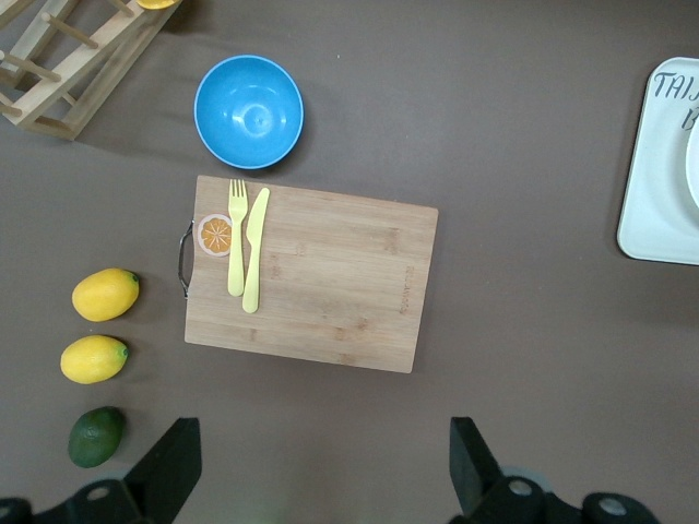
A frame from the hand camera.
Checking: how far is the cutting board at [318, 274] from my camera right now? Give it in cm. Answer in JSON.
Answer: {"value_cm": 58.2}
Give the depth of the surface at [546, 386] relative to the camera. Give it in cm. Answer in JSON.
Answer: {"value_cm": 62.0}
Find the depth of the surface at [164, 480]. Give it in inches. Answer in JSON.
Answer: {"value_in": 4.8}
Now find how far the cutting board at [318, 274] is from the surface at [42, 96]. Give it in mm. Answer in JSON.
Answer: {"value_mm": 386}
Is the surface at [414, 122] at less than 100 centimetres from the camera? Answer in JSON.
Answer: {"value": true}
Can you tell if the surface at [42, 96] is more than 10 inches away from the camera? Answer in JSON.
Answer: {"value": true}
